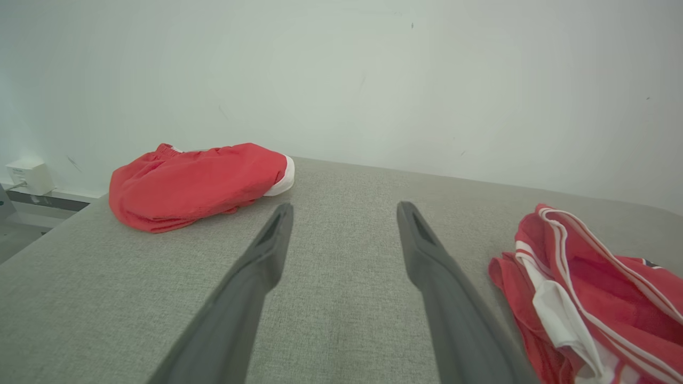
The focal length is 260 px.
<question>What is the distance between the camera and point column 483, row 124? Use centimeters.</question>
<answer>Around 59.6 centimeters.</answer>
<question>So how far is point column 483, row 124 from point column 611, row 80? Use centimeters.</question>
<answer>Around 28.3 centimeters.</answer>
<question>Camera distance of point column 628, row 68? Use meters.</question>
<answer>Around 0.522 meters.</answer>
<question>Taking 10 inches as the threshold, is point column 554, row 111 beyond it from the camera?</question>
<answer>Yes.</answer>
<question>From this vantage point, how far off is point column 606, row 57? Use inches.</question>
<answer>Around 20.3 inches.</answer>
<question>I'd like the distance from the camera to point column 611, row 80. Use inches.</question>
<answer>Around 21.1 inches.</answer>
